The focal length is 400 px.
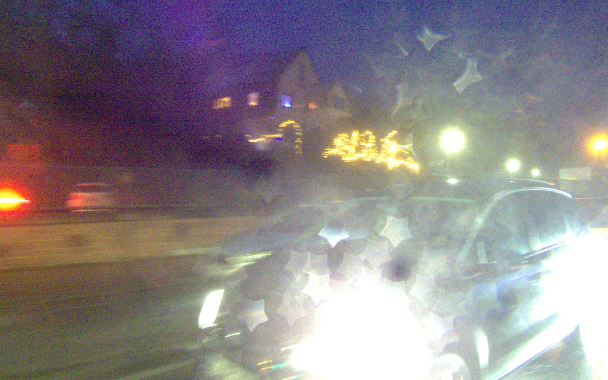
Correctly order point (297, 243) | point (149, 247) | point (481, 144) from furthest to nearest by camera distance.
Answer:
1. point (481, 144)
2. point (149, 247)
3. point (297, 243)

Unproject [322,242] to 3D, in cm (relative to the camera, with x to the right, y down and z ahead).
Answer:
(18, 49, 393)

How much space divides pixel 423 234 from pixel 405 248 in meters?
0.24

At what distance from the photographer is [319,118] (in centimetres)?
3189

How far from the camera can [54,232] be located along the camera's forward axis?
8.18m

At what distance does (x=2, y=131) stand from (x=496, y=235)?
24.3 meters

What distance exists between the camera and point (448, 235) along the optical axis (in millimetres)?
3330

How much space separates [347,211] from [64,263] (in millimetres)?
6999

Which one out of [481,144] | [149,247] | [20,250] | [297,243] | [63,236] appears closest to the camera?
[297,243]

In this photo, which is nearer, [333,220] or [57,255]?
[333,220]

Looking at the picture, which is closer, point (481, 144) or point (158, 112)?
point (158, 112)

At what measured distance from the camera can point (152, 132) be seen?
26882mm

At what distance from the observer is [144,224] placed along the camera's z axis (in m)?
9.33

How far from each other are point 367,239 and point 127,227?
21.7 feet

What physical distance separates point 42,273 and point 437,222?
7.50 meters

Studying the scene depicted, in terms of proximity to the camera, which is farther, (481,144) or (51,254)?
(481,144)

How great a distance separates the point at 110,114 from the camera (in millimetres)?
27361

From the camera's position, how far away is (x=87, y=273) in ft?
24.3

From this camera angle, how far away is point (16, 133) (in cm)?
2102

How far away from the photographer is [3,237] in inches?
298

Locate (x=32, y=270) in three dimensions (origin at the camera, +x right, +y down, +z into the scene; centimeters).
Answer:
(-536, 153, 769)

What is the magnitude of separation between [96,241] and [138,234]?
2.97ft

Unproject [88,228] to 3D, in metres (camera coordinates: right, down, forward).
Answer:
(-4.71, 0.81, 8.60)
